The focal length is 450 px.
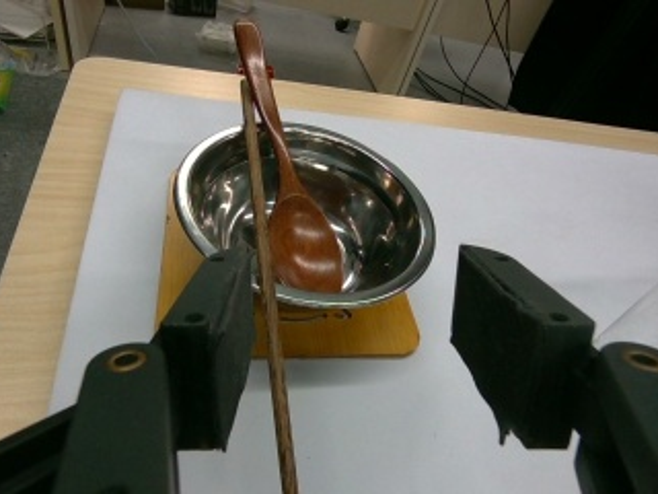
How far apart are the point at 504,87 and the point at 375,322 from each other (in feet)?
7.945

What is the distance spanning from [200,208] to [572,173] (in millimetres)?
368

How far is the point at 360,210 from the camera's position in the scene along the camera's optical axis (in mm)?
276

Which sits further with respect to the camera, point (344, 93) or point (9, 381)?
point (344, 93)

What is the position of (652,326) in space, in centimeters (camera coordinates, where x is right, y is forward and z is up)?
(15.6, 21.7, -3.8)

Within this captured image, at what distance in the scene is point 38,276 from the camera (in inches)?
9.43

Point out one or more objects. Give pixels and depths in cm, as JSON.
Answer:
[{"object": "steel bowl", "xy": [404, 221], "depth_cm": 25.5}, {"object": "wooden spoon", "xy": [299, 233], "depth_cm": 24.5}]

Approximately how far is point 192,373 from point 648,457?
0.203 ft

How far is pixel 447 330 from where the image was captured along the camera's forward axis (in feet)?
0.864

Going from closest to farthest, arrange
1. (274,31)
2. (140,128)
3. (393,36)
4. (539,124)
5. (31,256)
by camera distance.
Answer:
(31,256), (140,128), (539,124), (393,36), (274,31)

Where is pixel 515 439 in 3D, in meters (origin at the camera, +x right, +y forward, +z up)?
(0.094, 0.226, -0.097)

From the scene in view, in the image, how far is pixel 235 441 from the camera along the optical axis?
0.627ft

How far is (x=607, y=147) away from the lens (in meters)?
0.553

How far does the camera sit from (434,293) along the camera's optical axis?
28.2 centimetres

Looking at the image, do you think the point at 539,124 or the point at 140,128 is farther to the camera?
the point at 539,124

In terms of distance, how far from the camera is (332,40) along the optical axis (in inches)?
89.04

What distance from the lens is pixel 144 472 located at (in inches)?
1.87

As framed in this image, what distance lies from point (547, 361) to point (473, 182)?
0.330 m
